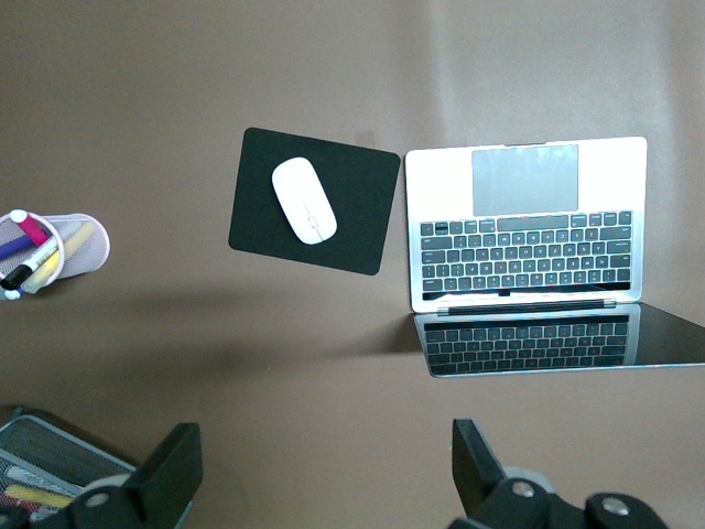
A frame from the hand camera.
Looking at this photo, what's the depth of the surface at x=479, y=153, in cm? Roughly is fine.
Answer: Around 54 cm.
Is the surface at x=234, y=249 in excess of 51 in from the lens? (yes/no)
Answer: no
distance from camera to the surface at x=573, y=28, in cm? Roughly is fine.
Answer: I'd say 52 cm.
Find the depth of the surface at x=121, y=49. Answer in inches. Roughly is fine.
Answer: Estimated at 21 in.
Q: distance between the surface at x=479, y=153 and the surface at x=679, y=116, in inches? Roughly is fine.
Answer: Just about 10 in.
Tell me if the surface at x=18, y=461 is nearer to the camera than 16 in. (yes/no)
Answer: no
